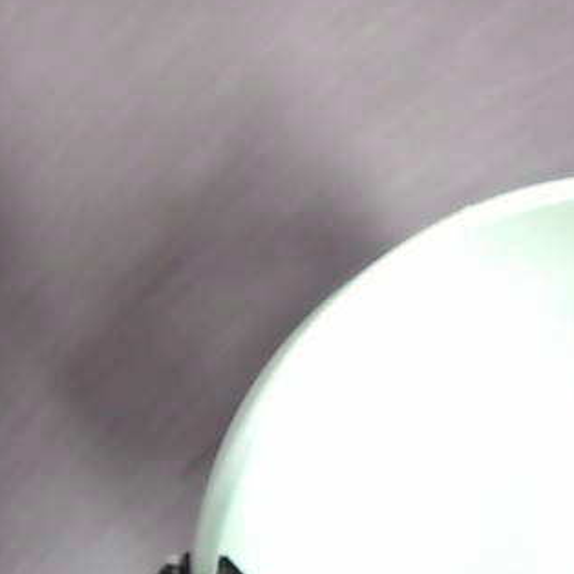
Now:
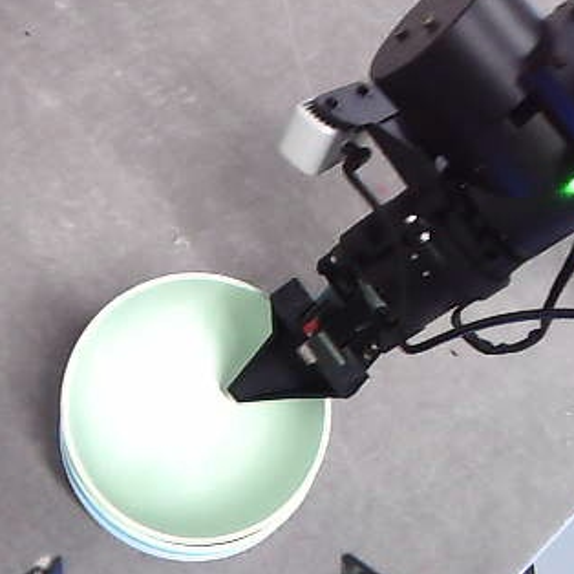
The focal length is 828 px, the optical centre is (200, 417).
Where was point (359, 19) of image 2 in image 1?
out of view
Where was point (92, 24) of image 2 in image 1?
out of view
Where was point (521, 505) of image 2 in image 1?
out of view
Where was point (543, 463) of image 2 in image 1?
out of view
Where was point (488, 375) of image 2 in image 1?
out of view
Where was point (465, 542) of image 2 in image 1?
out of view
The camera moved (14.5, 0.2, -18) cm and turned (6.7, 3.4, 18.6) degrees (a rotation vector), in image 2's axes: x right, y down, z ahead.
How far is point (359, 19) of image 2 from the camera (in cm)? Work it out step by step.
Match in image 1: out of view, so can't triangulate
Depth by eye ~ 67.8 cm
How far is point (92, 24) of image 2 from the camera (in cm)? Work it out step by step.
Match in image 1: out of view, so can't triangulate
Depth by eye ~ 61.9 cm
